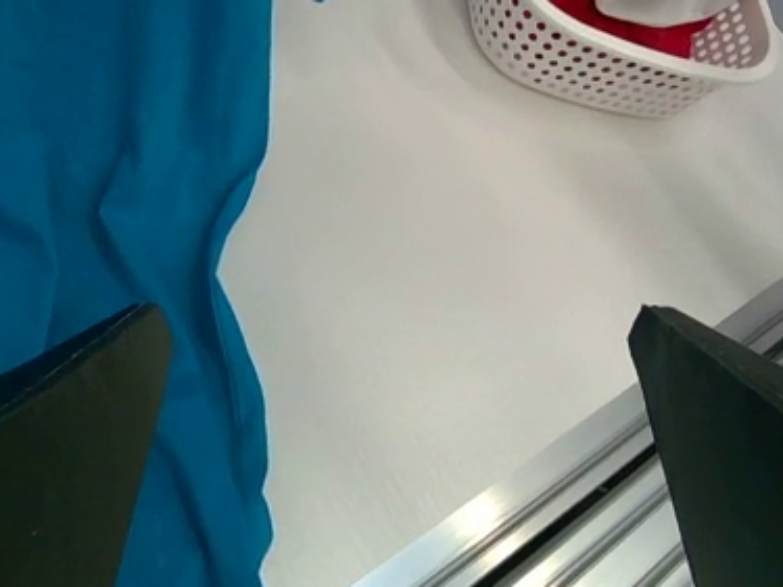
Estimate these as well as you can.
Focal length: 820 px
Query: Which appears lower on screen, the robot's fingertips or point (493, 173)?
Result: The robot's fingertips.
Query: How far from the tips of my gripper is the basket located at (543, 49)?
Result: About 428 mm.
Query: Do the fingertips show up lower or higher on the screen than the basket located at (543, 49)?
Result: Lower.
